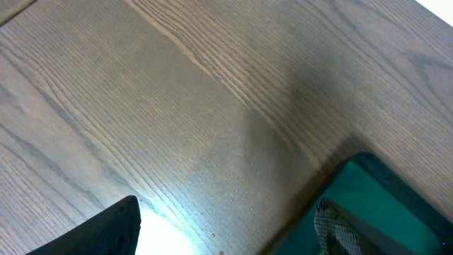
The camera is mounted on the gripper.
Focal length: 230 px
> The green tray located at (386,205) is on the left or the right of the end effector?
right
> How far does the hand need to go straight ahead to be even with the green tray located at (386,205), in centimeters? Round it.
16
